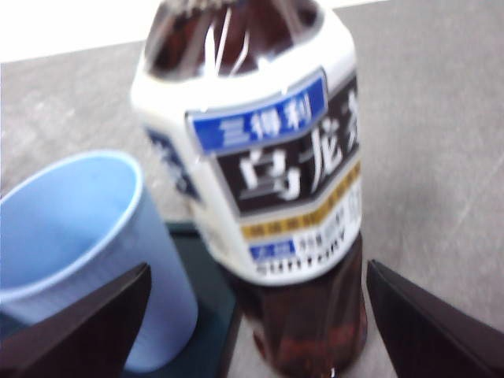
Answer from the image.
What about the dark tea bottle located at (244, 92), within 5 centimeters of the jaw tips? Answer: No.
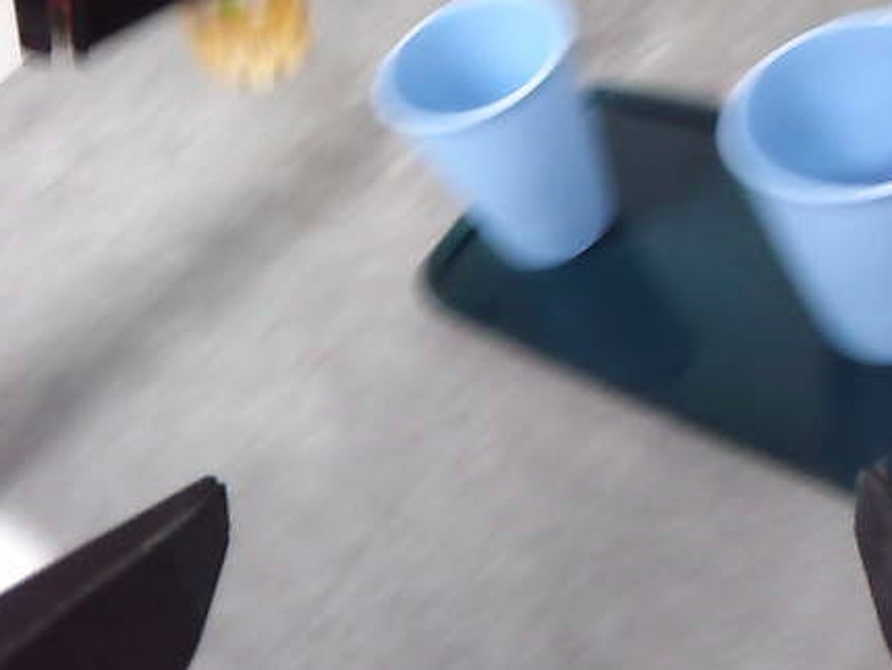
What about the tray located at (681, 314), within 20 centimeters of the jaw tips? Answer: No.
